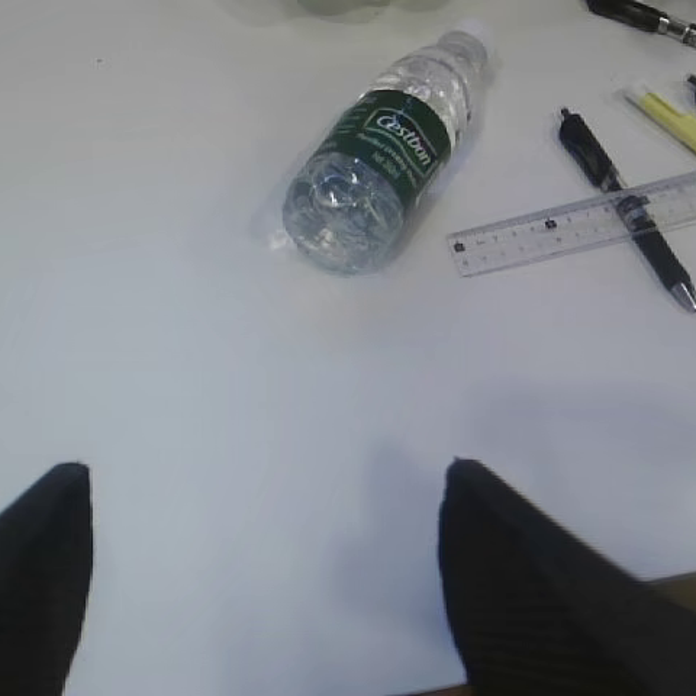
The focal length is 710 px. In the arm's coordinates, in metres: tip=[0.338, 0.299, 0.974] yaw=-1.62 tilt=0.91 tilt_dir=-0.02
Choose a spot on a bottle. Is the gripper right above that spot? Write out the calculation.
Bottle: at (353, 199)
Spot straight below the gripper: (275, 657)
Gap right in the image: about 0.040 m
Gap up in the image: about 0.201 m
Image right, in the arm's axes = (cos(yaw), sin(yaw)) = (cos(-1.62), sin(-1.62)) = (-0.049, -0.999)
Image up, in the arm's axes = (-sin(yaw), cos(yaw)) = (0.999, -0.049)
Move = gap right * image right + gap up * image up = 0.040 * (-0.049, -0.999) + 0.201 * (0.999, -0.049) = (0.199, -0.050) m
Goal = tip + move = (0.338, 0.299) + (0.199, -0.050) = (0.537, 0.249) m
Length of the move = sqrt(0.199^2 + (-0.050)^2) = 0.205 m
Lined up (within 0.02 m)? 0.205 >= 0.02, so no
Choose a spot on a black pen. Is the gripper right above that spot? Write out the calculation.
Black pen: at (577, 138)
Spot straight below the gripper: (275, 657)
Gap right in the image: about 0.178 m
Gap up in the image: about 0.276 m
Image right, in the arm's axes = (cos(yaw), sin(yaw)) = (cos(-1.62), sin(-1.62)) = (-0.049, -0.999)
Image up, in the arm's axes = (-sin(yaw), cos(yaw)) = (0.999, -0.049)
Move = gap right * image right + gap up * image up = 0.178 * (-0.049, -0.999) + 0.276 * (0.999, -0.049) = (0.267, -0.191) m
Goal = tip + move = (0.338, 0.299) + (0.267, -0.191) = (0.605, 0.108) m
Length of the move = sqrt(0.267^2 + (-0.191)^2) = 0.328 m
Lined up (within 0.02 m)? 0.328 >= 0.02, so no
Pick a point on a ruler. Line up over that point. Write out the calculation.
Ruler: at (680, 202)
Spot straight below the gripper: (275, 657)
Gap right in the image: about 0.220 m
Gap up in the image: about 0.225 m
Image right, in the arm's axes = (cos(yaw), sin(yaw)) = (cos(-1.62), sin(-1.62)) = (-0.049, -0.999)
Image up, in the arm's axes = (-sin(yaw), cos(yaw)) = (0.999, -0.049)
Move = gap right * image right + gap up * image up = 0.220 * (-0.049, -0.999) + 0.225 * (0.999, -0.049) = (0.214, -0.231) m
Goal = tip + move = (0.338, 0.299) + (0.214, -0.231) = (0.552, 0.068) m
Length of the move = sqrt(0.214^2 + (-0.231)^2) = 0.315 m
Lined up already (within 0.02 m)? 0.315 >= 0.02, so no
